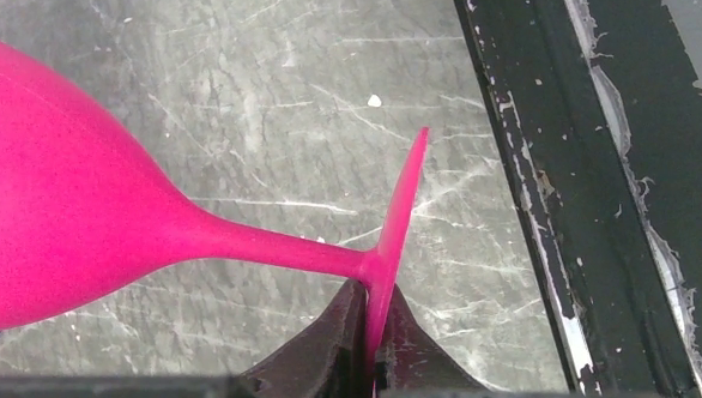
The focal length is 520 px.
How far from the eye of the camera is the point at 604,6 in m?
0.32

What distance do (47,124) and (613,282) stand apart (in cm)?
27.8

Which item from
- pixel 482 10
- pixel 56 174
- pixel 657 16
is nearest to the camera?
pixel 56 174

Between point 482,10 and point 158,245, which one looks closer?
point 158,245

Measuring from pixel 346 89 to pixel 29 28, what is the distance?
36.0 cm

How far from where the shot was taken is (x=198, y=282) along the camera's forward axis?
0.40m

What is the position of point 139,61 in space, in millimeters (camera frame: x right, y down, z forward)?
(-181, -118, 472)

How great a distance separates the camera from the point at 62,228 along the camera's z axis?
0.381 ft

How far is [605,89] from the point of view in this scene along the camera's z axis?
307 millimetres

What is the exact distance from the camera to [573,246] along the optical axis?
0.29 m

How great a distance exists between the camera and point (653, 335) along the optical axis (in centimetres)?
26.6

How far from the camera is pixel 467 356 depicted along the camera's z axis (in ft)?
1.00

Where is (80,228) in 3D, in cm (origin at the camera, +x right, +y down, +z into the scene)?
(-5.8, 0.7, 11.8)

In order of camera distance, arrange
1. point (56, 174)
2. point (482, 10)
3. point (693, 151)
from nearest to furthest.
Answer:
point (56, 174), point (693, 151), point (482, 10)

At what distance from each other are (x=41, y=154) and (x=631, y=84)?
0.996ft

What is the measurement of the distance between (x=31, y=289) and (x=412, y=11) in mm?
320

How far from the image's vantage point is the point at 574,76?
1.042 feet

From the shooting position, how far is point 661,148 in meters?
0.28

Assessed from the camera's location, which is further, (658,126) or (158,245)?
(658,126)

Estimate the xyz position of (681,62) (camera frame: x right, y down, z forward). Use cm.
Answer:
(19.5, -8.0, 29.2)

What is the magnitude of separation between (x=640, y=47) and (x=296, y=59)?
0.24 meters

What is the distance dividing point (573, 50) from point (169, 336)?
1.139ft
